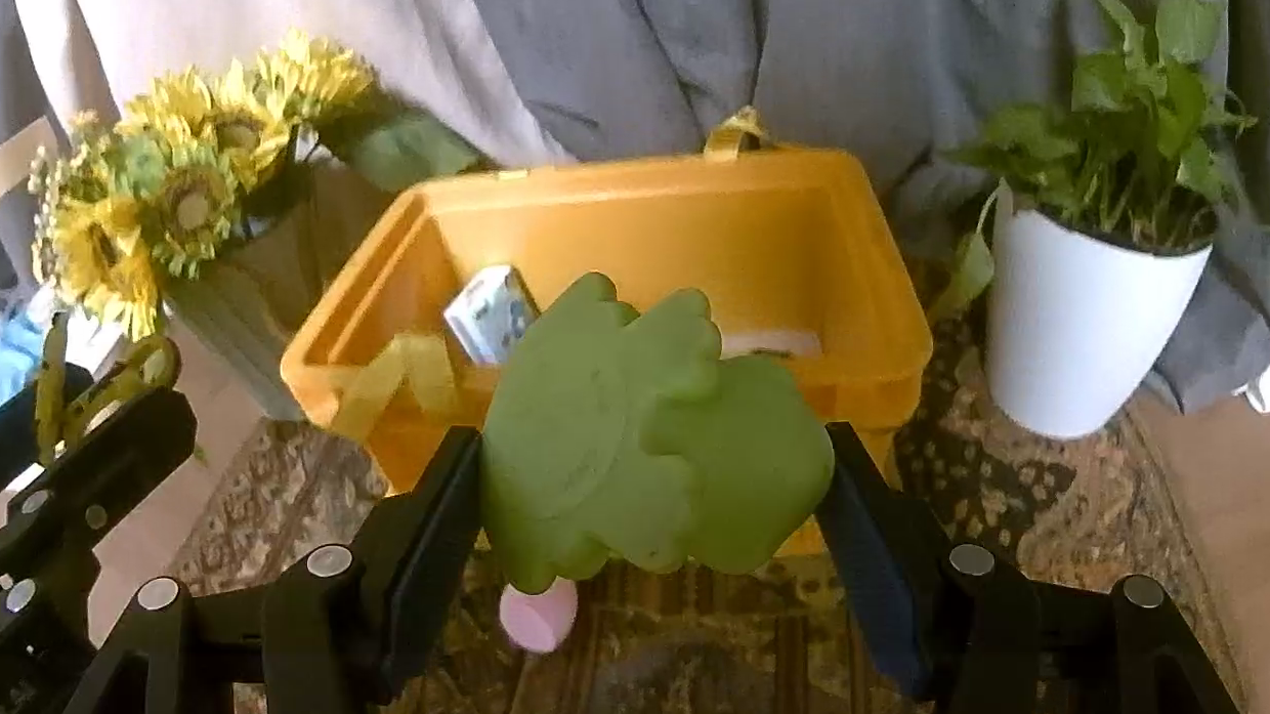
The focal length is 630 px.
Question: An arrow drawn on the photo from the white potted plant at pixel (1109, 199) to the green toy points which way horizontally, left or right?
Answer: Left.

Question: Moving sideways, through which edge could the white potted plant leave the frame after the shorter trip: left or right?
Answer: Right.

Question: Is the white pot at pixel (1081, 315) most distant from the left or right edge of the photo?
Answer: Left.

Question: After a quarter turn to the left, which edge would the white pot at pixel (1081, 315) be closer to, the top or bottom?
Answer: Top.

